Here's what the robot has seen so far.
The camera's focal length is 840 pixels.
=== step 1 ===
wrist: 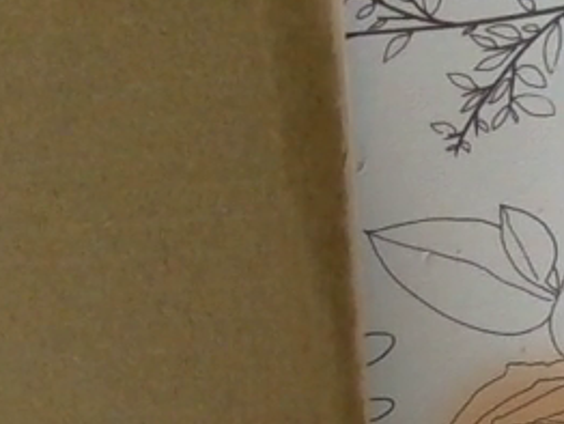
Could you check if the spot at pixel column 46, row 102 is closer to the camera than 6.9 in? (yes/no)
Yes
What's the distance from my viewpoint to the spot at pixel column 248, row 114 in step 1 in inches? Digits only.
4.1
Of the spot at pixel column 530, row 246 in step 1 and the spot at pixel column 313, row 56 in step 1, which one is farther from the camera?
spot at pixel column 530, row 246 in step 1
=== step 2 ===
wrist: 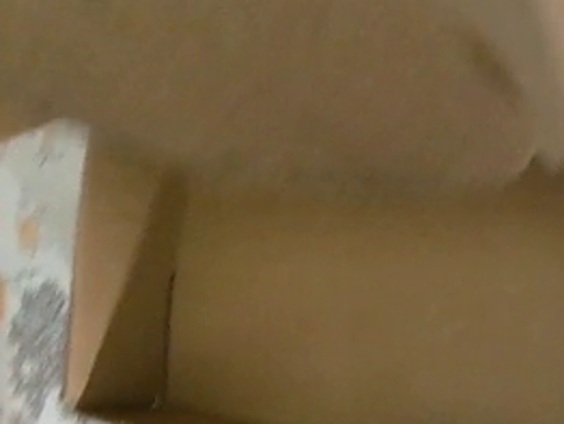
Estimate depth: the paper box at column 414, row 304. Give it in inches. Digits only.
9.5
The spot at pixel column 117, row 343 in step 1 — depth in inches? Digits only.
4.3
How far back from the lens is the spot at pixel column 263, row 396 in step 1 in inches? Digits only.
4.2
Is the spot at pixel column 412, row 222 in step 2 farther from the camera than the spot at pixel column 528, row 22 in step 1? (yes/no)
Yes
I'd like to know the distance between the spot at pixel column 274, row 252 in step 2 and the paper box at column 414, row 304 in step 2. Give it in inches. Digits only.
2.2
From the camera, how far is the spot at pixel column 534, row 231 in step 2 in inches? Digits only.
8.7
